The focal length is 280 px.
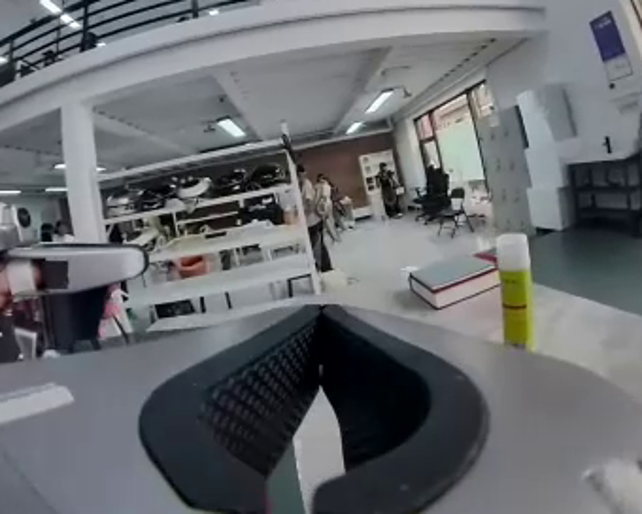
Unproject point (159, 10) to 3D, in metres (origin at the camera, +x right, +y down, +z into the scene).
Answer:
(-1.820, -2.521, 2.051)

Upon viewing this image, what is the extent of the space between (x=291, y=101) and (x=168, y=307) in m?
3.57

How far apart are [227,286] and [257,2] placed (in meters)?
2.97

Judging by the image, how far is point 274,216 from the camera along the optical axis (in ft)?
22.44

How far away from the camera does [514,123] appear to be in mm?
2879

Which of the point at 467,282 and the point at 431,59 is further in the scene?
the point at 431,59

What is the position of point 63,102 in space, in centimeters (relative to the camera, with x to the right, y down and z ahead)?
(-263.1, -132.5, 197.4)

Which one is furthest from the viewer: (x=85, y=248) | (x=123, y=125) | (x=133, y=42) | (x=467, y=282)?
(x=123, y=125)

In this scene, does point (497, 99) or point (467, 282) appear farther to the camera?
point (497, 99)

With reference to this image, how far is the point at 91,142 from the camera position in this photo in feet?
7.48

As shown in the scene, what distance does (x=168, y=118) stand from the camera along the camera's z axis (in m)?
3.74

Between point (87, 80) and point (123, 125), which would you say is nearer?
point (87, 80)

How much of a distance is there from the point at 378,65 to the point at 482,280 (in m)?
3.26

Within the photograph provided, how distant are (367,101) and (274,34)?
2849 mm

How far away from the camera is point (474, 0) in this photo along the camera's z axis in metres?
1.91

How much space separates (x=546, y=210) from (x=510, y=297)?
332.3 cm

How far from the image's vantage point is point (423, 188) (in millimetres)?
5619

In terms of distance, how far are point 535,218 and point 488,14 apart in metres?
2.48

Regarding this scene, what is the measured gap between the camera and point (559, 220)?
8.760 feet

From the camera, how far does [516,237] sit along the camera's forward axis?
0.46m

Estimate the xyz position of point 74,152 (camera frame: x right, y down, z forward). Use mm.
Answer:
(-2421, -842, 2131)

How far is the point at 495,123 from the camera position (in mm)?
3201

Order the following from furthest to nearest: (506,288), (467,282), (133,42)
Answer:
1. (133,42)
2. (467,282)
3. (506,288)
